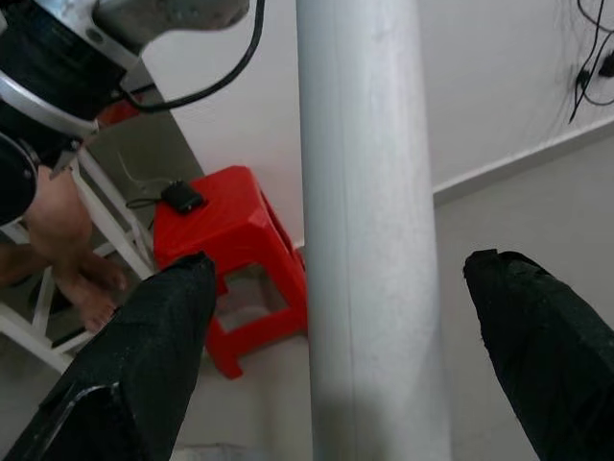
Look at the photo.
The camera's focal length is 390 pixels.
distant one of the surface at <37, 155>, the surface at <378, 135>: The surface at <37, 155>.
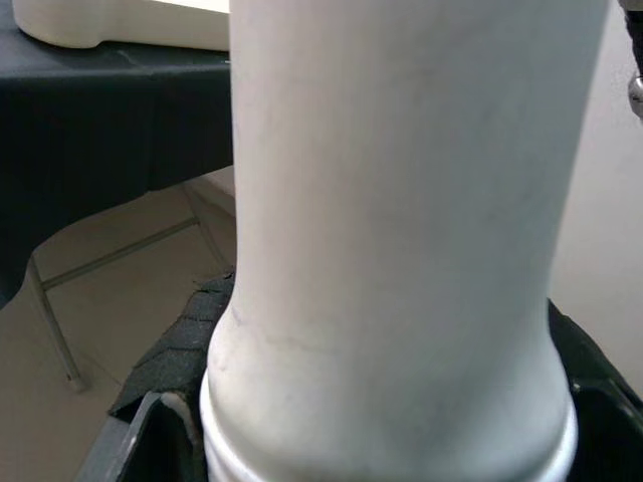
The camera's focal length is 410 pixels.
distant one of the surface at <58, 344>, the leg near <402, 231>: The surface at <58, 344>.
